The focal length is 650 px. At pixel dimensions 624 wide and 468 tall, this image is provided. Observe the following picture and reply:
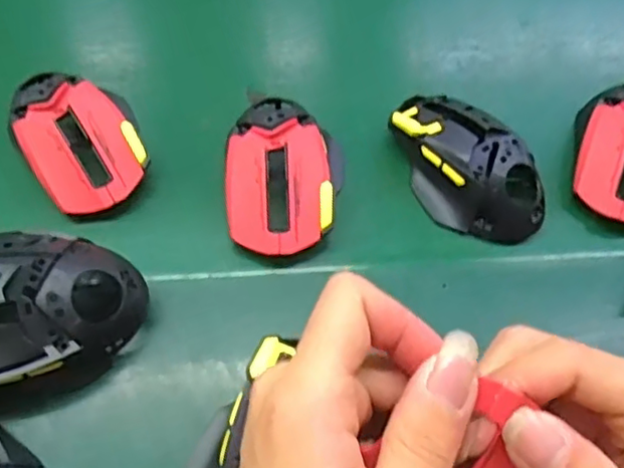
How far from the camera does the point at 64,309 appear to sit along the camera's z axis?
31.0 centimetres

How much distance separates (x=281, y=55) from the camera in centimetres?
127.6

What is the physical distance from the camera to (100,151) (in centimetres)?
39.0

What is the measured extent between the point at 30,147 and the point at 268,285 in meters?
0.164

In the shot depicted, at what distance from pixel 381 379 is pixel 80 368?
0.190 m

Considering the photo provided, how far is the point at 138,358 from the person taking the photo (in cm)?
35.5

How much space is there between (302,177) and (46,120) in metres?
0.157

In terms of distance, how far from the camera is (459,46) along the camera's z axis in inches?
47.30

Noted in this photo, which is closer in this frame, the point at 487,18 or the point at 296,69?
the point at 487,18

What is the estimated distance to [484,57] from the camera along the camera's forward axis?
119.6 cm

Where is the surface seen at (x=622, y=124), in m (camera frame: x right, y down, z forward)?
(0.197, -0.070, 0.420)

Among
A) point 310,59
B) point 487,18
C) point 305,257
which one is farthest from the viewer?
point 310,59

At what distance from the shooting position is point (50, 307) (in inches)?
12.09

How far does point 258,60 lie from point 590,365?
1.149 m

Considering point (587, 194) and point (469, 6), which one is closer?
point (587, 194)

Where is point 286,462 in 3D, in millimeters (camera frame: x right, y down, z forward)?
(-7, 64, 184)

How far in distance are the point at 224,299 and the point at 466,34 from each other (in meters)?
0.955

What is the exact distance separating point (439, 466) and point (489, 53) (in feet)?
3.636

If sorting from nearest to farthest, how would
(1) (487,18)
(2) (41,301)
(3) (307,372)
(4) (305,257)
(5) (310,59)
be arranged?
(3) (307,372) < (2) (41,301) < (4) (305,257) < (1) (487,18) < (5) (310,59)

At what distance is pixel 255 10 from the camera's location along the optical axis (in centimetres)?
124.8

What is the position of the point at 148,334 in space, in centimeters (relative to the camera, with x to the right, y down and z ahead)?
(-9.1, 5.6, 36.3)

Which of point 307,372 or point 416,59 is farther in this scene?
point 416,59

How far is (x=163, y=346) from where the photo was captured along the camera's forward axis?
1.176 ft
